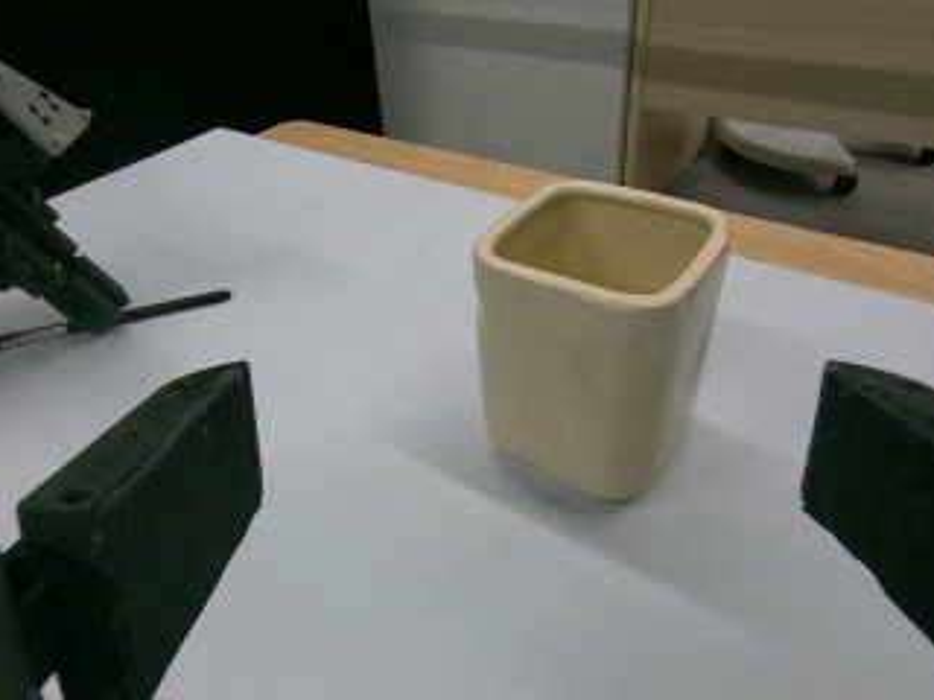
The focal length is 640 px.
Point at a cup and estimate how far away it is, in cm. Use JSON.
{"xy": [602, 333], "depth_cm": 21.3}
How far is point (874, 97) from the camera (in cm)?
122.0
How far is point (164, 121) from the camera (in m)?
1.244
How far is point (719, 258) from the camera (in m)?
0.230
